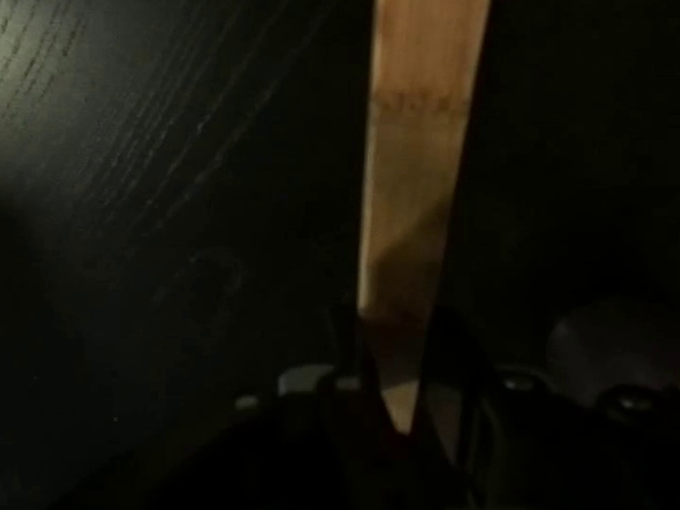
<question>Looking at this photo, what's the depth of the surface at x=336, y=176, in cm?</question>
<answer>31.4 cm.</answer>
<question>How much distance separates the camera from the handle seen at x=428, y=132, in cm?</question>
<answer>13.9 cm.</answer>
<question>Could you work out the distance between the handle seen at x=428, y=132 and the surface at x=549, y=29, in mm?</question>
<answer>174 mm.</answer>
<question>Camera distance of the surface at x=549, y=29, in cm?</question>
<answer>28.8 cm.</answer>
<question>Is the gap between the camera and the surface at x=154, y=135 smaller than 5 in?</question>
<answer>Nope.</answer>
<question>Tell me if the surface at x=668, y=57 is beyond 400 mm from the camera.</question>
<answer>Nope.</answer>
